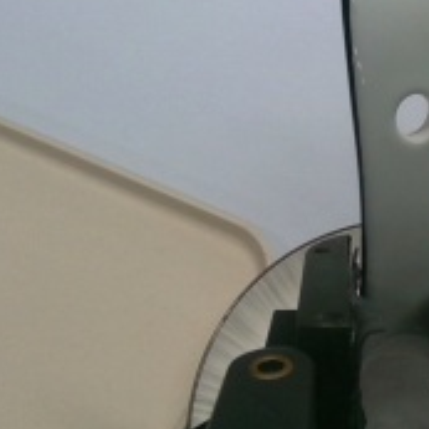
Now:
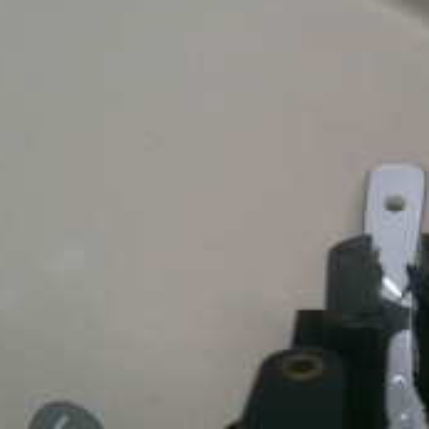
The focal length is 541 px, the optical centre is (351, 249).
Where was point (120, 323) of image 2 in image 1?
out of view
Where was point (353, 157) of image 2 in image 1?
[39, 273]
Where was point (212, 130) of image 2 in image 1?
out of view
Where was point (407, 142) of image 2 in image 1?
[73, 258]
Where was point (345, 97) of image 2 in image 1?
[35, 236]
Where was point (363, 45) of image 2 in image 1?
[47, 199]
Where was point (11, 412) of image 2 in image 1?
out of view
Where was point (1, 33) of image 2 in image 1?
out of view
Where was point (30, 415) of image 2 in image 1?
out of view
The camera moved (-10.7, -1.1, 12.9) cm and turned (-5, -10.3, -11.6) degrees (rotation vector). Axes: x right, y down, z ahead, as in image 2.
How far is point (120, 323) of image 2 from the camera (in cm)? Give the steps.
Same point in image 1: out of view, so can't triangulate
Estimated depth ≈ 15.2 cm
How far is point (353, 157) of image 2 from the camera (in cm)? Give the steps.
Same point in image 1: (39, 273)
Lens distortion: small
Corrected for the turn = (39, 273) rotated by (5, 10.3, 11.6) degrees = (162, 177)
Parallax in x = 162 - 353 = -191 px
Pixels from centre = 162 - 351 = -189 px
Depth = (focal length * move right - pixels from centre * move ahead) / parallax = (541 * (-10.7) - (-189) * 12.9) / (-191) = (-5788.7 - (-2438.1)) / (-191) = -3350.6 / (-191) = 17.5 cm
